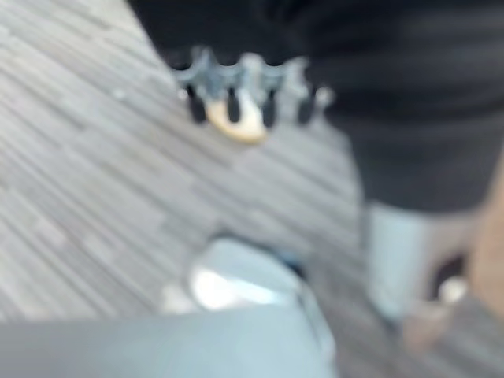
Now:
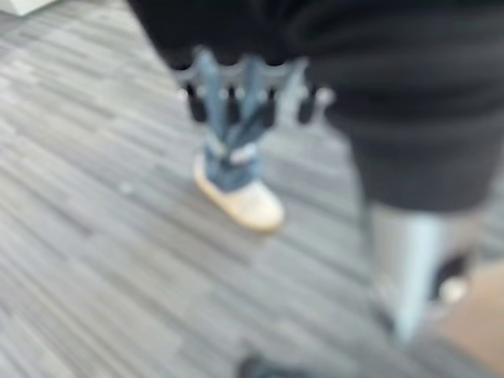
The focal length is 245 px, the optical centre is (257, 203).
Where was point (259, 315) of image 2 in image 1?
[235, 205]
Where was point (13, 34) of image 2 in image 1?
out of view
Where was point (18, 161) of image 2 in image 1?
[13, 60]
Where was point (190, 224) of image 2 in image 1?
[179, 130]
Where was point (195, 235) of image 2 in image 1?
[183, 139]
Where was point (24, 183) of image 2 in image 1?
[19, 80]
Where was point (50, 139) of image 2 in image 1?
[45, 43]
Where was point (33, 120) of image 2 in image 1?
[28, 24]
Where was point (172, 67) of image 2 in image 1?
on the gripper
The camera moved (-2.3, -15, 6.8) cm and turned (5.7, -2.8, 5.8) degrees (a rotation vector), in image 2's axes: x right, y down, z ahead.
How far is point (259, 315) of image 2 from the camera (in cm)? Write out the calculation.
In image 1: (235, 205)
Lens distortion: small
Without the rotation = (235, 205) rotated by (-5.7, 2.8, -5.8) degrees = (248, 231)
Shift in y = 231 − 315 = -84 px
Pixels from centre = 231 − 203 = 28 px
Depth = (focal length × move down − pixels from centre × move ahead) ÷ shift = (245 × (-15) − 28 × 6.8) ÷ (-84) = (-3675 − 190.4) ÷ (-84) = -3865.4 ÷ (-84) = 46.0 cm
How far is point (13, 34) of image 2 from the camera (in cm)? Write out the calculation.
In image 1: out of view, so can't triangulate
Depth by eye ≈ 109.2 cm
